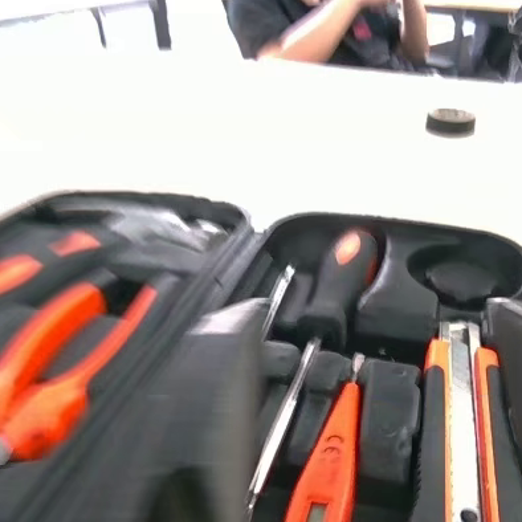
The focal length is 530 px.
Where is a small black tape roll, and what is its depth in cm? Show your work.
Position in the image: (447, 122)
Edges: (427, 122), (474, 122)
Size in pixels = 474 - 427 = 47 px
Actual size ≈ 4.7 cm
Depth = focal length × actual size / size in pixels = 530 × 4.7 / 47 = 53.0 cm
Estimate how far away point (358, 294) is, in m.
0.241
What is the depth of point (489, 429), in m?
0.177
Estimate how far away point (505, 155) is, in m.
0.470
